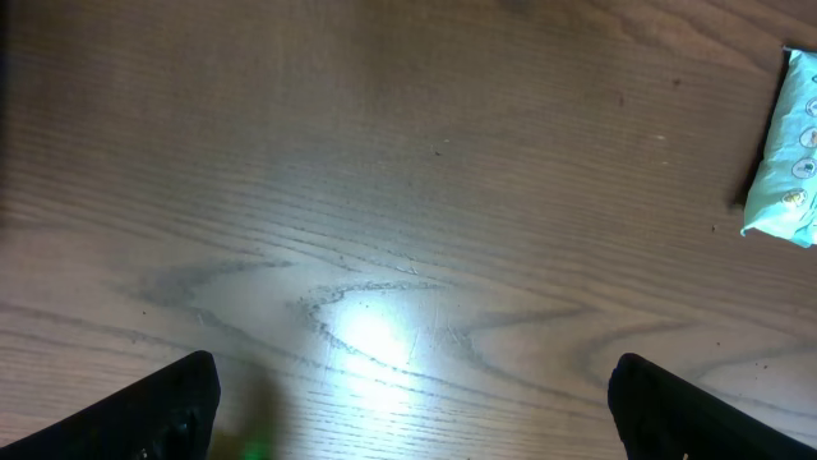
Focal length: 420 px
the teal pack distance from fingertips	30.5 centimetres.
